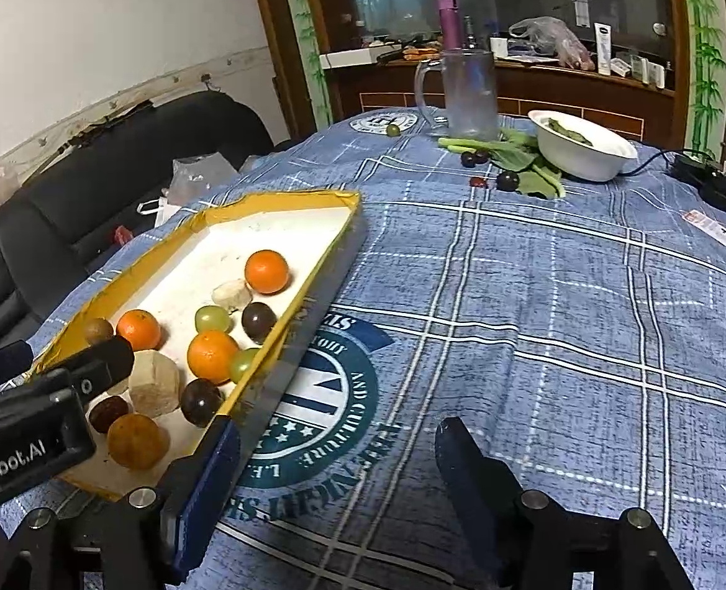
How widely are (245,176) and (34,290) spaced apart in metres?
0.72

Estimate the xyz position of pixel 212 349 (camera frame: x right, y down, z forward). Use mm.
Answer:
(-92, 33, 218)

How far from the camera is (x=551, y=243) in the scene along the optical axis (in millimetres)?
304

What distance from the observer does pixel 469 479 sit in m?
0.08

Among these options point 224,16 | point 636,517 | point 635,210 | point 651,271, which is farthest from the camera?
point 224,16

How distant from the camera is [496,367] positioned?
211 millimetres

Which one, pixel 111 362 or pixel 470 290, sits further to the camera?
pixel 470 290

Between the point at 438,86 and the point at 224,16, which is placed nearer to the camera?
the point at 438,86

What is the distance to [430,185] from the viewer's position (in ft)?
1.29

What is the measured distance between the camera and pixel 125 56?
99.2 cm

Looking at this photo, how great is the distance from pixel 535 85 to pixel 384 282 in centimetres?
102.1

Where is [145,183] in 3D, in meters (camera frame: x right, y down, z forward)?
(-0.655, -0.354, 0.993)

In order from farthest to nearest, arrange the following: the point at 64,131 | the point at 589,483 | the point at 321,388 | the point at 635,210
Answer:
the point at 64,131, the point at 635,210, the point at 321,388, the point at 589,483

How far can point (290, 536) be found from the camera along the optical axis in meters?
0.15

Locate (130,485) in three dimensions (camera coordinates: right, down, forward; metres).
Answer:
(-0.132, 0.107, 0.168)

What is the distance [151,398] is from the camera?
201mm

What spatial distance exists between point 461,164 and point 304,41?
52.42 inches

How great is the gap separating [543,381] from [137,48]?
5.202ft

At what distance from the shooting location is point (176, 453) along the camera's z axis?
0.19 metres

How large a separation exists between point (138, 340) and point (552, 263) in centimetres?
32.5

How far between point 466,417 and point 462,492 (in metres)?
0.10

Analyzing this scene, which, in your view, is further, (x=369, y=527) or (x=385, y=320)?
(x=385, y=320)

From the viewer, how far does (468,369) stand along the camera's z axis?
0.21 m
